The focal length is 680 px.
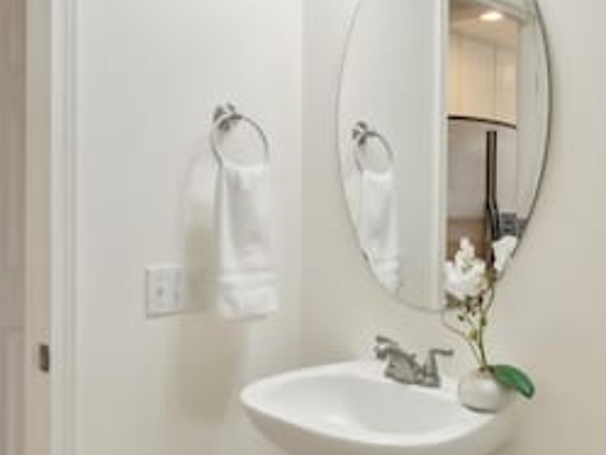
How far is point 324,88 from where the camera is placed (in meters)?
1.90

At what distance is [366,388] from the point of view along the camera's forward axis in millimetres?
1668

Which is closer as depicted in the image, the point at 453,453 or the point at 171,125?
the point at 453,453

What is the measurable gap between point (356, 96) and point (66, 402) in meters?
1.01

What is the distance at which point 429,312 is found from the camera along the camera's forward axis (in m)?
1.66

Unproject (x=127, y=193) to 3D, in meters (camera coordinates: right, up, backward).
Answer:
(-0.40, 0.08, -1.61)

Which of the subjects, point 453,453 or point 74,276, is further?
point 74,276

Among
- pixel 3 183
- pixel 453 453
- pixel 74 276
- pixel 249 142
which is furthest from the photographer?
pixel 3 183

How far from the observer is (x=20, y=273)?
2594 mm

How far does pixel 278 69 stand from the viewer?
1.90 metres

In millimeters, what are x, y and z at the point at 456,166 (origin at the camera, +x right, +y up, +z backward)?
(368, 146, -1577)

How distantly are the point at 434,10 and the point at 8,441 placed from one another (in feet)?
6.98

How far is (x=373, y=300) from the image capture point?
179 cm

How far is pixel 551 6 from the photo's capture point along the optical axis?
1373mm

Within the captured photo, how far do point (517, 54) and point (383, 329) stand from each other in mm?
767

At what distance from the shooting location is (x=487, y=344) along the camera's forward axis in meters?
1.51

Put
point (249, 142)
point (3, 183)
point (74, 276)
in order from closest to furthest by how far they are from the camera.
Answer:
point (74, 276) → point (249, 142) → point (3, 183)

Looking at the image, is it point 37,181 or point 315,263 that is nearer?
point 37,181

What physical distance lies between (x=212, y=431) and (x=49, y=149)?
0.82 m

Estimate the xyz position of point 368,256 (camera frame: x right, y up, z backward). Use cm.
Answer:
(18, -7, -178)

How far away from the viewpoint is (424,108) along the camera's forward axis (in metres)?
1.64

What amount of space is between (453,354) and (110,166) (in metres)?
0.91

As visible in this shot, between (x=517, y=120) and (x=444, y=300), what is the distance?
461 millimetres
